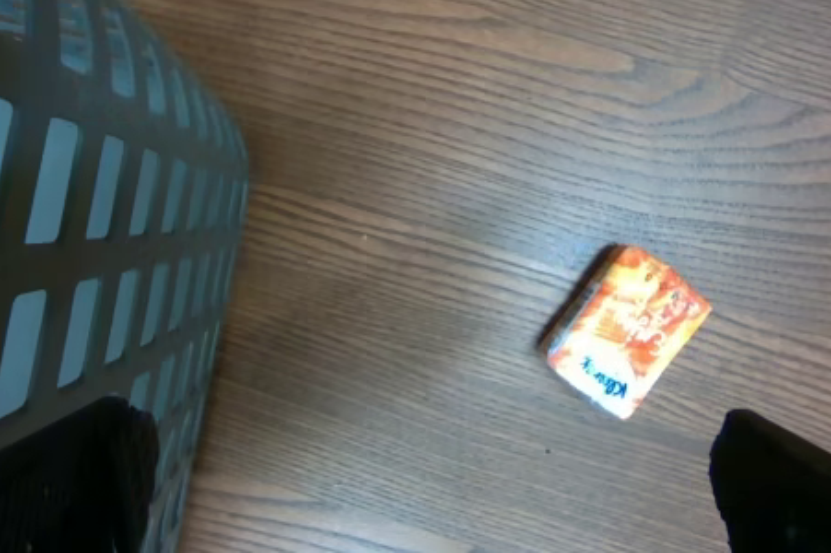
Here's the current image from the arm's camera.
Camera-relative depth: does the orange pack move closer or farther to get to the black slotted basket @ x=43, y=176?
Closer.

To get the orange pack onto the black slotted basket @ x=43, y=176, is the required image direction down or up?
Up.

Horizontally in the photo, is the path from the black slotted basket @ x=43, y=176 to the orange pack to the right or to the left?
Right.

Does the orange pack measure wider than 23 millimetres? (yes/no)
Yes.

